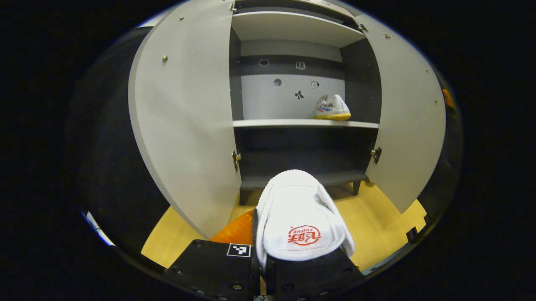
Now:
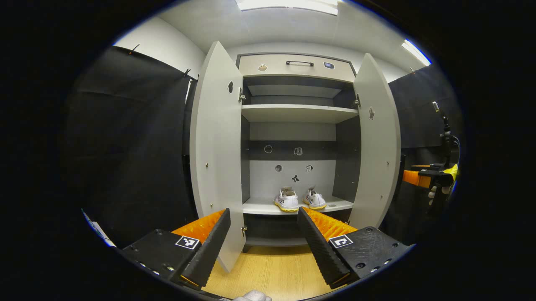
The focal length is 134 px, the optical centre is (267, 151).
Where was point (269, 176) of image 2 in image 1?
[266, 91]
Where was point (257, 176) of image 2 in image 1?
[251, 92]
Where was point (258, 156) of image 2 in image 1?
[251, 70]
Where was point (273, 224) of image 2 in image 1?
[276, 153]
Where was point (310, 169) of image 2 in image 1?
[316, 86]
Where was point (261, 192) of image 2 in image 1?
[259, 113]
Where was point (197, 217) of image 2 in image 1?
hidden
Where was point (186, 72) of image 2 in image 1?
out of view
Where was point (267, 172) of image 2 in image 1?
[264, 86]
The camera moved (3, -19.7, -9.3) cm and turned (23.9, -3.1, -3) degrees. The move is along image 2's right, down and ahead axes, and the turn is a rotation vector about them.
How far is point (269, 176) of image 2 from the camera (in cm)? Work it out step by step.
In image 1: (266, 91)
Lens distortion: too large to triangulate
Depth ~ 69.6 cm
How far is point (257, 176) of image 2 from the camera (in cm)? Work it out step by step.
In image 1: (251, 92)
Lens distortion: too large to triangulate
Depth ~ 69.9 cm
